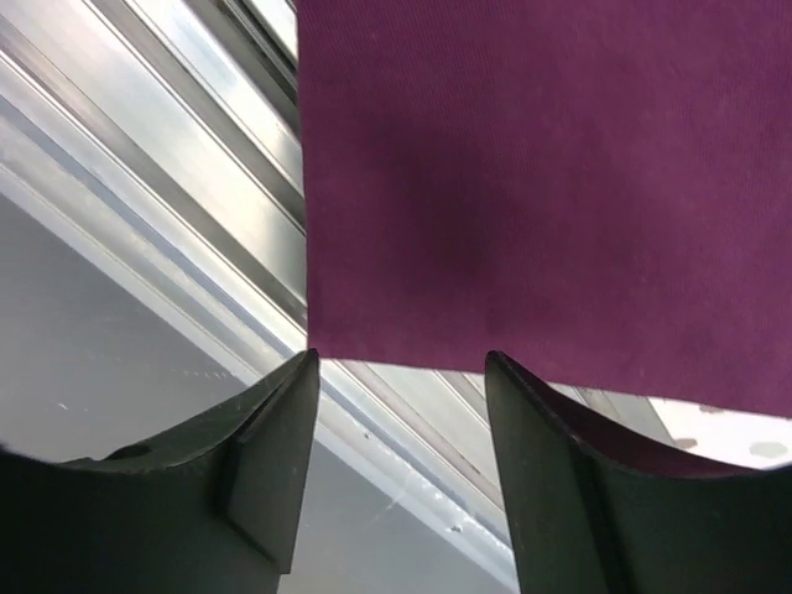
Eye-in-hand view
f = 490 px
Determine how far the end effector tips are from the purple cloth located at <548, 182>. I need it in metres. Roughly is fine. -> 0.07 m
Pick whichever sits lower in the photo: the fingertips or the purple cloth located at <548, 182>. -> the fingertips
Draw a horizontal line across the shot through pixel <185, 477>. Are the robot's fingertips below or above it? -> above
